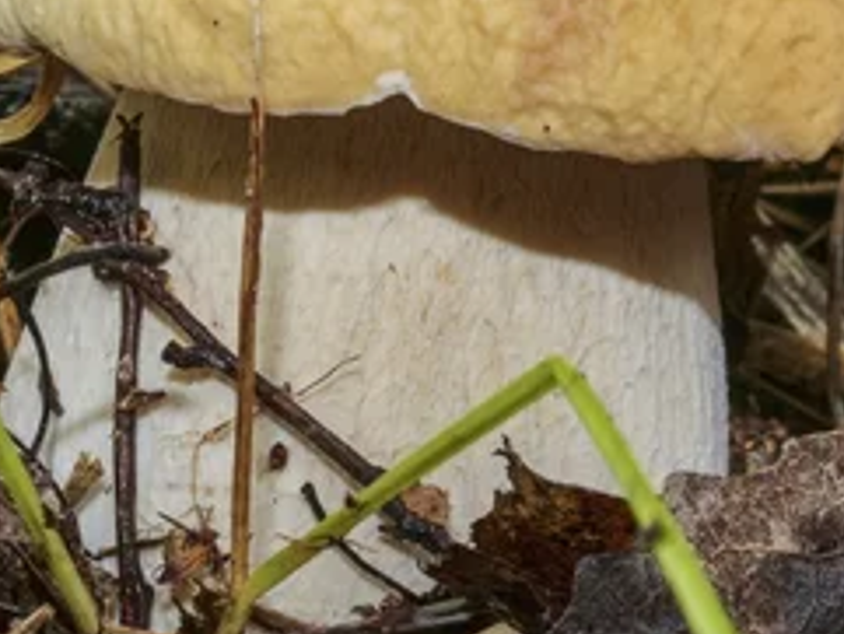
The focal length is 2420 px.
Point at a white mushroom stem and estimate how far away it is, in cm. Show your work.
Position in the image: (390, 317)
Opposite edges: (12, 366), (712, 281)
Apparent span = sqrt((712 - 12)^2 + (366 - 281)^2) = 705 px
Real span ≈ 7.2 cm
Depth = focal length * real span / apparent span = 2420 * 7.2 / 705 = 24.7 cm
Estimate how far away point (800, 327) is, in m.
0.306
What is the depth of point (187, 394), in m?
0.239
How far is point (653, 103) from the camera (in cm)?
22.0
